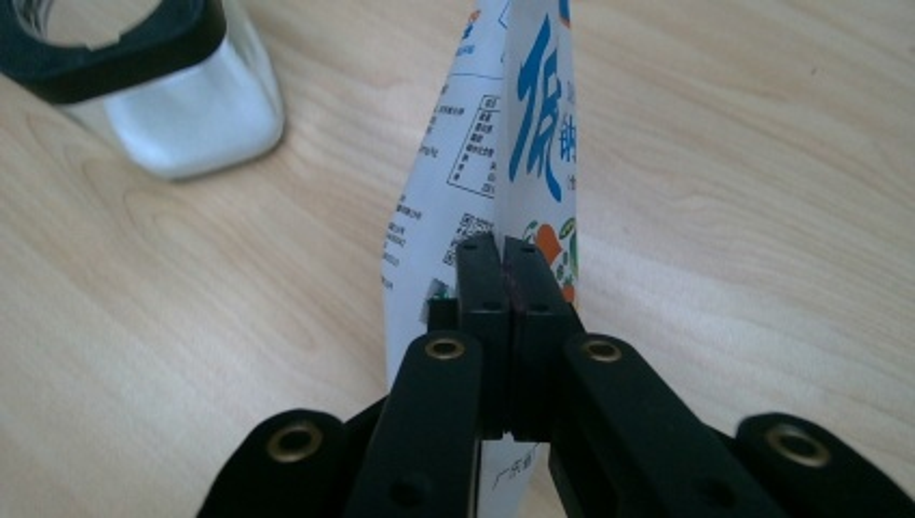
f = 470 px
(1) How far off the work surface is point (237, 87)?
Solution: approx. 3.4 cm
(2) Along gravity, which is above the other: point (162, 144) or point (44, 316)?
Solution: point (162, 144)
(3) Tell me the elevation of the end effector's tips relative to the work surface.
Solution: approx. 9.7 cm
